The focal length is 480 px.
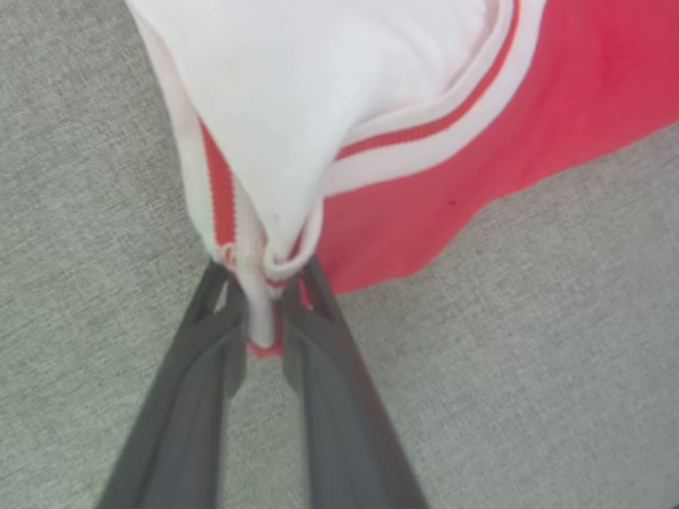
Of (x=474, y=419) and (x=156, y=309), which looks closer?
(x=156, y=309)

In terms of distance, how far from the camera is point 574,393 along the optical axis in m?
0.17

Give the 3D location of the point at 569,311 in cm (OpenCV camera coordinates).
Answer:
(7.1, 1.7, 15.8)

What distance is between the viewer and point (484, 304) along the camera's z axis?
15.2cm

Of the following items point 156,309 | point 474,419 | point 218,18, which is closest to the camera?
point 218,18

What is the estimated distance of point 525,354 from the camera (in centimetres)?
15.8

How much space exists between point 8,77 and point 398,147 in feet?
0.36

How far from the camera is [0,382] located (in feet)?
0.42

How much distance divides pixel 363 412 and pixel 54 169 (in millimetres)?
109

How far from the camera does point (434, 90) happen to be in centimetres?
12.9

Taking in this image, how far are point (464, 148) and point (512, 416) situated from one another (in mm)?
87

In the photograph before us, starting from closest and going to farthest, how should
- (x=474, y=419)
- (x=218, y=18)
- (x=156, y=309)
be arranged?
1. (x=218, y=18)
2. (x=156, y=309)
3. (x=474, y=419)

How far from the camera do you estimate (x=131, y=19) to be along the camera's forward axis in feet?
0.40

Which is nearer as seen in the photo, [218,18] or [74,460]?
[218,18]

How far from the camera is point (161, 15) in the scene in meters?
0.11

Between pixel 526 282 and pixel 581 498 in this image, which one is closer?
pixel 526 282

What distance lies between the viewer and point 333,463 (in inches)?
2.48

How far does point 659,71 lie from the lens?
5.72 inches

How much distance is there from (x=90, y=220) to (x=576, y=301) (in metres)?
0.15

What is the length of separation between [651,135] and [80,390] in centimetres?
18.6

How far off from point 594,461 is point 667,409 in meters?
0.03

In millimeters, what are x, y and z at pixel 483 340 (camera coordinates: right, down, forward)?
(44, 26, 154)

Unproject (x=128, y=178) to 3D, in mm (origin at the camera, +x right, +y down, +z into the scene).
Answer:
(-58, -21, 127)
